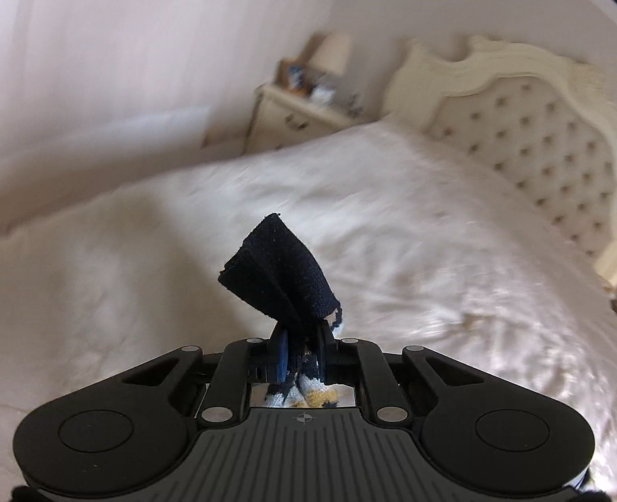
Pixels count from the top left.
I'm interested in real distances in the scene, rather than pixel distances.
distance from the point at column 330, row 125 to the point at column 177, row 252 is roughly 116 cm
From the lens, the point at column 330, row 125 is about 125 cm away.
Of the point at column 137, row 223 and the point at column 300, row 211, the lower depth value goes to the point at column 137, row 223.
